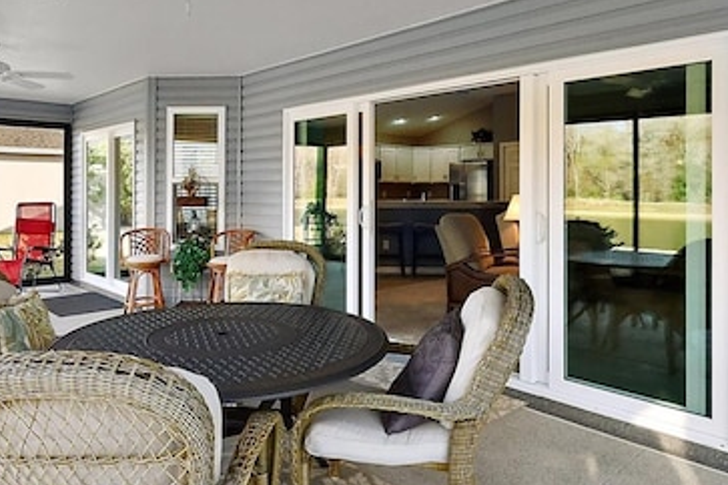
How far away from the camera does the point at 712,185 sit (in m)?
3.14

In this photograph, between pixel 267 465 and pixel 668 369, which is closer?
pixel 267 465

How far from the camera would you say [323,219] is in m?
5.59

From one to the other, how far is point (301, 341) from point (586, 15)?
2587 mm

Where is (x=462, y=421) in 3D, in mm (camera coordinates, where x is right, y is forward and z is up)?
(333, 2161, -610)

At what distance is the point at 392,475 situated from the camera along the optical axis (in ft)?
9.63

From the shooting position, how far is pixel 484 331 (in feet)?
7.23

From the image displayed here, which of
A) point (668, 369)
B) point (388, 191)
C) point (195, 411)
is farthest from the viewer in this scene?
point (388, 191)

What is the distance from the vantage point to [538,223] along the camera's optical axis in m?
3.88

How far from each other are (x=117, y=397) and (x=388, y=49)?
4.09 metres

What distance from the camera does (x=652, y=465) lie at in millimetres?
3107

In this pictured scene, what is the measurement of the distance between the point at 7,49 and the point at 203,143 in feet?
7.00

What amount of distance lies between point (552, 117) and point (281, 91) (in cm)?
299

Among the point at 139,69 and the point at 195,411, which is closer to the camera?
the point at 195,411

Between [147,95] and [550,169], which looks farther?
[147,95]

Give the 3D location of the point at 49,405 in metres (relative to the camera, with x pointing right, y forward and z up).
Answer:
(-0.65, 1.23, -0.33)

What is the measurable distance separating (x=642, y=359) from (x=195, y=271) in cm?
398

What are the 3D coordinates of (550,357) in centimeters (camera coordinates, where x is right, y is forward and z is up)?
(116, 391, -70)

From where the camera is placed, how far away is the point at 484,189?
31.6 ft

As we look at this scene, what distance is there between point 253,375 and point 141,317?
1.14 metres

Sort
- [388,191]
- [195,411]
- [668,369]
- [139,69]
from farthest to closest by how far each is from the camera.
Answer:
1. [388,191]
2. [139,69]
3. [668,369]
4. [195,411]

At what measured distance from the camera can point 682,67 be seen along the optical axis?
3204mm

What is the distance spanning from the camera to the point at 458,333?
7.72ft
